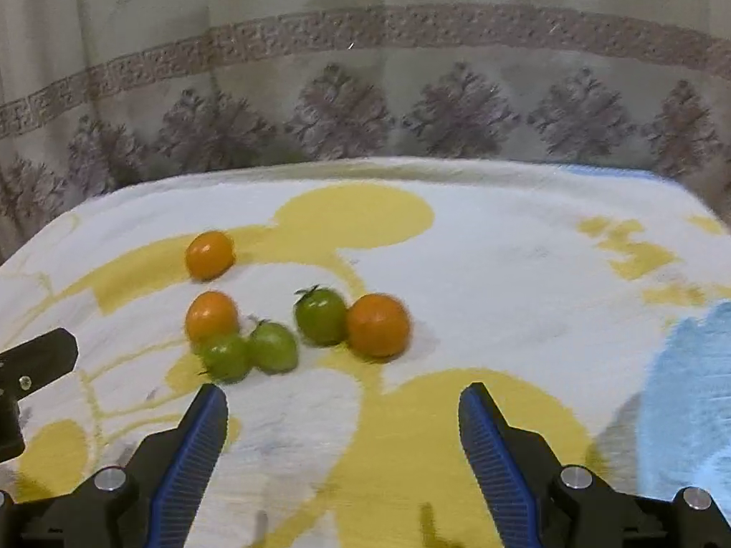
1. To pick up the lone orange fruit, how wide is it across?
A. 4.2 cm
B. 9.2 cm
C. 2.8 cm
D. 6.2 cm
A
